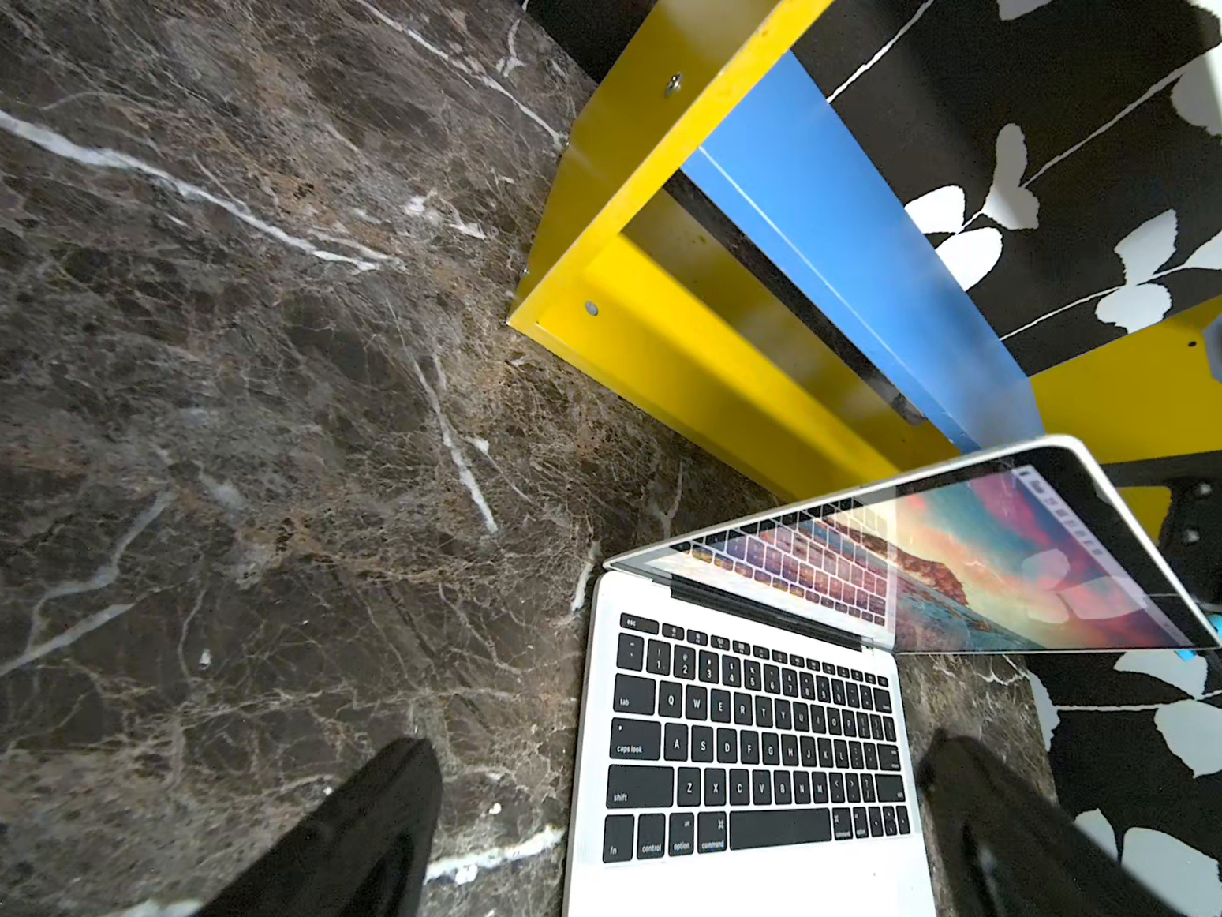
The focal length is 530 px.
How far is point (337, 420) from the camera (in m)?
0.219
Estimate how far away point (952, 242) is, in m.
0.576
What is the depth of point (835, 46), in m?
0.442
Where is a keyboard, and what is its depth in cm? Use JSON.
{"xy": [755, 741], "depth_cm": 31.3}
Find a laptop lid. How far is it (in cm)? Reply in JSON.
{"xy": [992, 554], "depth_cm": 20.4}
